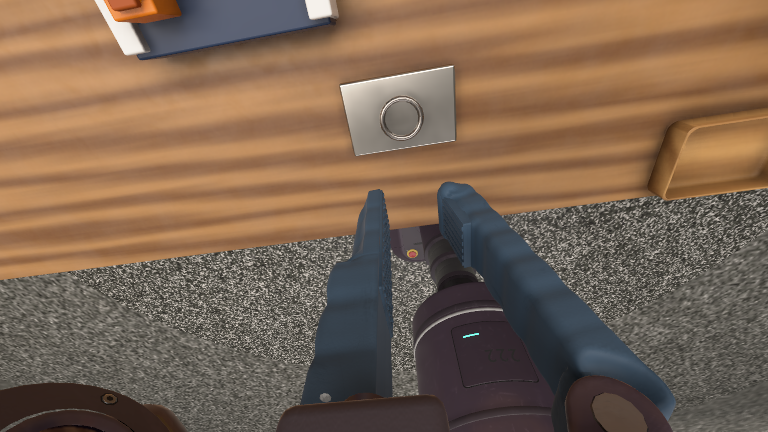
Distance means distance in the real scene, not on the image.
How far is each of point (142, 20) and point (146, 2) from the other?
0.088 ft

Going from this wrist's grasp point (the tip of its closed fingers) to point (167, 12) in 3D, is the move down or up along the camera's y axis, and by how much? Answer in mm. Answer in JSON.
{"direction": "up", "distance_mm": 156}

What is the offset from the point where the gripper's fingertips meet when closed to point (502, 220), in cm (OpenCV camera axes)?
(5.7, 0.6, -5.9)

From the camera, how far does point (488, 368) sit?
497 mm

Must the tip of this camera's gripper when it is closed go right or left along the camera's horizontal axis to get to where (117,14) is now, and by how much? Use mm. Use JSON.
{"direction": "left", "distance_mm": 203}

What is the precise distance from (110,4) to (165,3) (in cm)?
3.4

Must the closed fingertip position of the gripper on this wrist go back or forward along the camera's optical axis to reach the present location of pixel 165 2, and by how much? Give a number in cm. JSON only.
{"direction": "forward", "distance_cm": 2.3}

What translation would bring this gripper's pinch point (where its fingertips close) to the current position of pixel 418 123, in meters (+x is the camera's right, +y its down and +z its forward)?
(0.033, -0.091, 0.093)

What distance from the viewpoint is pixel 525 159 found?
34.9cm

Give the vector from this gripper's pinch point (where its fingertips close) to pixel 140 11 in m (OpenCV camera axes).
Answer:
(-0.184, -0.149, 0.013)

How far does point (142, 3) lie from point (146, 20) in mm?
26

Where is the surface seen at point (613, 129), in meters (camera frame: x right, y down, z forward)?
(0.262, -0.099, 0.330)

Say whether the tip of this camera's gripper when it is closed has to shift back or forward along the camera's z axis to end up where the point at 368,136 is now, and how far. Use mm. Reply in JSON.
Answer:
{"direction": "forward", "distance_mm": 123}

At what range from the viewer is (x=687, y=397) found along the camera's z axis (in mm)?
2301

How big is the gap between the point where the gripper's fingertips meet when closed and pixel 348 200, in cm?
18.3

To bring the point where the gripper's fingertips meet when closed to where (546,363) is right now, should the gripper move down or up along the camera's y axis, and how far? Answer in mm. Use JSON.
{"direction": "down", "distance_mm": 57}

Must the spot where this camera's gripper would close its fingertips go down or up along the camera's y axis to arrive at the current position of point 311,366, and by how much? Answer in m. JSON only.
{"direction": "down", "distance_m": 0.051}

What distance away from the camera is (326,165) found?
0.353 m

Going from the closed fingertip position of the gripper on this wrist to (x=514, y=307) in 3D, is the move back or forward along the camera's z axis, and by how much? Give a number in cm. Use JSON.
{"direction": "back", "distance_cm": 8.3}

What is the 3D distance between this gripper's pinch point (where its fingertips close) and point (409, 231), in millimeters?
1014
